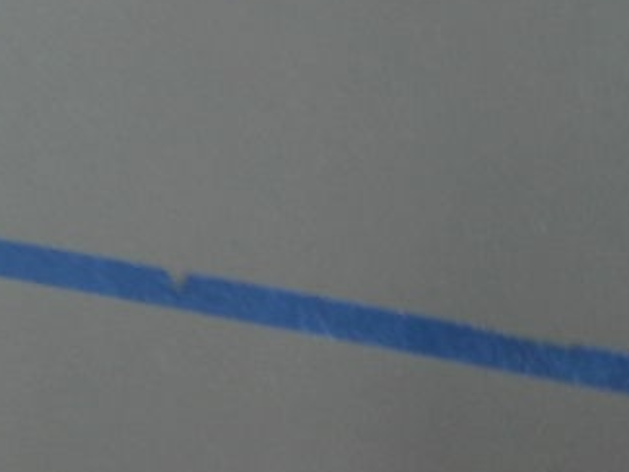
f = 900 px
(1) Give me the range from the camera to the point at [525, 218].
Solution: The range from the camera to the point at [525, 218] is 22.2 cm.
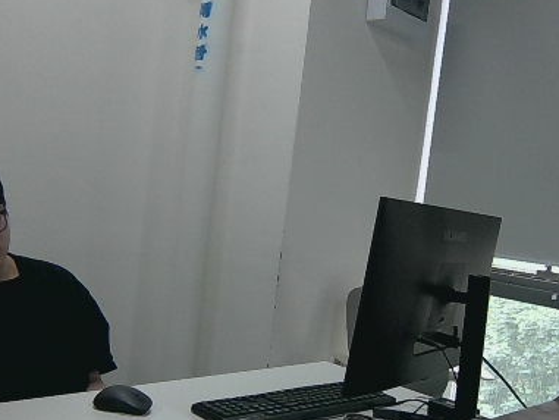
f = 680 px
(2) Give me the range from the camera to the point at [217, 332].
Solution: The range from the camera to the point at [217, 332] is 264.0 cm.
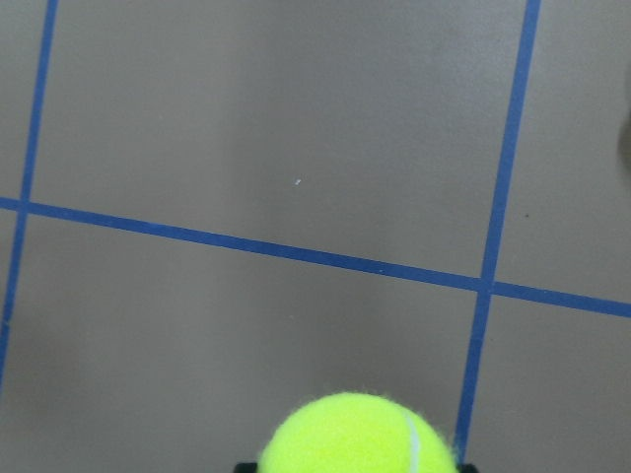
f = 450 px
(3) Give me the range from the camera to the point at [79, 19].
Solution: The range from the camera to the point at [79, 19] is 41.2 cm.
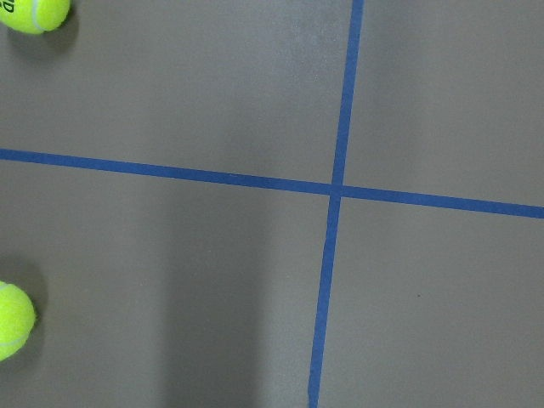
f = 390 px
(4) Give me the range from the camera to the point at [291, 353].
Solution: The range from the camera to the point at [291, 353] is 35.4 cm.
